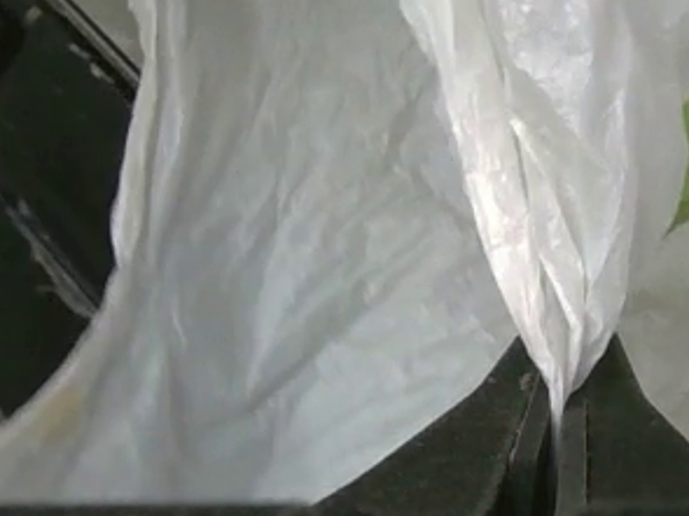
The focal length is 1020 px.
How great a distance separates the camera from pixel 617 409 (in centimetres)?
10.0

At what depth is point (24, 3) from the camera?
0.420 meters

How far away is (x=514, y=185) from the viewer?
0.120 metres

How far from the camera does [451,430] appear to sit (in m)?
0.099

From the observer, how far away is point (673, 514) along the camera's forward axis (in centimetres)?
3.3

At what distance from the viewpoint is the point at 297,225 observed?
33.2cm

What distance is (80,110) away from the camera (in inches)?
15.92

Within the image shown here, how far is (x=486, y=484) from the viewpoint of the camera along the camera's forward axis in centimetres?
8.3

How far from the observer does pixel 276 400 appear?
1.098 ft
